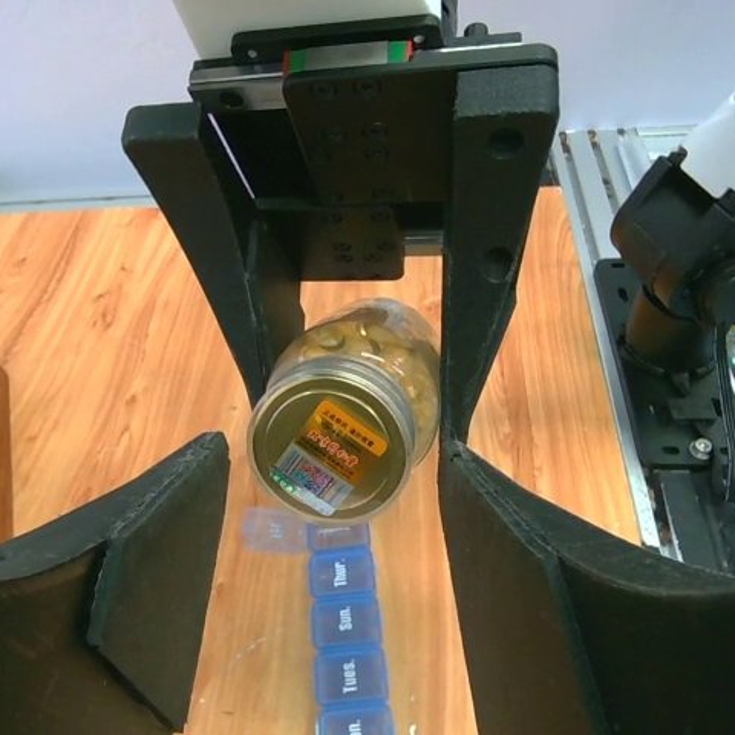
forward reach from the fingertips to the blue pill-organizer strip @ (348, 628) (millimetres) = 23
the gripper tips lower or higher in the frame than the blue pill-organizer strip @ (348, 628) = higher
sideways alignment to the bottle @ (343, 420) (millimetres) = right: 5
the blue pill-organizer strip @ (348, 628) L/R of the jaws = right
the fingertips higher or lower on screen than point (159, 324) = lower
